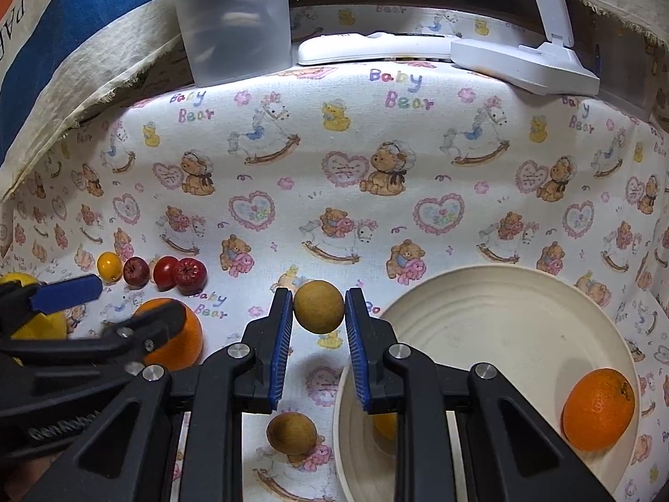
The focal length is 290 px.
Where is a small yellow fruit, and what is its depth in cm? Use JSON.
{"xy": [319, 302], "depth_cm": 12.1}
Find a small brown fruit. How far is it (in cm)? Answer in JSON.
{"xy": [291, 432], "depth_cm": 10.7}
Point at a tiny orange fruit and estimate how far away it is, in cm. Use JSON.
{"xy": [177, 355], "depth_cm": 14.1}
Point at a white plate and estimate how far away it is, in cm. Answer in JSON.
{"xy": [516, 319], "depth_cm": 15.3}
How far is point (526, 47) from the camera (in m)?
0.151
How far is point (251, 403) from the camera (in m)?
0.065
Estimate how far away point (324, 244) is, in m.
0.210
